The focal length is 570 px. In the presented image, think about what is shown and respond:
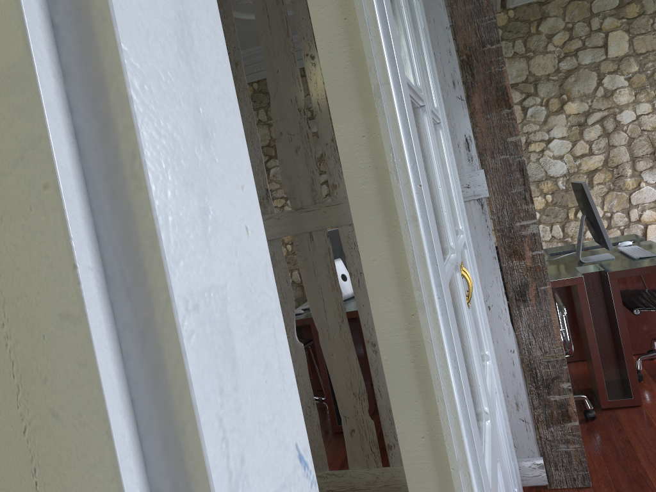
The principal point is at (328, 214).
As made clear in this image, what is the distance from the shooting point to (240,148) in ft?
0.92

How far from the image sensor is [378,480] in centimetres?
262

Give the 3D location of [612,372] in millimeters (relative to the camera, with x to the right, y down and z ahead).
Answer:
(1660, 924, 3314)

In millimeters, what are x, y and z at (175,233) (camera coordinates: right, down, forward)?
(-57, 7, 210)

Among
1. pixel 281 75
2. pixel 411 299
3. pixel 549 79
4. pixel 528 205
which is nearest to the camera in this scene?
pixel 411 299

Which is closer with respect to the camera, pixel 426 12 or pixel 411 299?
pixel 411 299

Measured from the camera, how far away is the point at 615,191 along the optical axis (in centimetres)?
488

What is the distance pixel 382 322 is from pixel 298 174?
1.70m

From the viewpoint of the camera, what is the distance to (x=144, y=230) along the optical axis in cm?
20

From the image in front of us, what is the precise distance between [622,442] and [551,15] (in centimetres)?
363

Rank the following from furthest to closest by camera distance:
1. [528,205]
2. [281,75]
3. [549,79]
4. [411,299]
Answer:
[549,79], [281,75], [528,205], [411,299]

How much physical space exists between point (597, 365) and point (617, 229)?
223 centimetres

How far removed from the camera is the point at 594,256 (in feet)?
11.5

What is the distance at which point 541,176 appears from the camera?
16.6 feet

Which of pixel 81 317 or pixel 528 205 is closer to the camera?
pixel 81 317

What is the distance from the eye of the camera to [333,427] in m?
3.50

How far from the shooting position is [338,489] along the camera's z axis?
8.79 ft

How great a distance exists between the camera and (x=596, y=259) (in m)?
3.41

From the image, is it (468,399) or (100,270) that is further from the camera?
(468,399)

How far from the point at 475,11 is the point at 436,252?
1712mm

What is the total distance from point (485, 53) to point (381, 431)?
224 centimetres

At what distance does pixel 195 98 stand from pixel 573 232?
5250 mm

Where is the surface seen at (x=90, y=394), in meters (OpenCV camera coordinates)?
(-0.08, 0.06, 0.20)
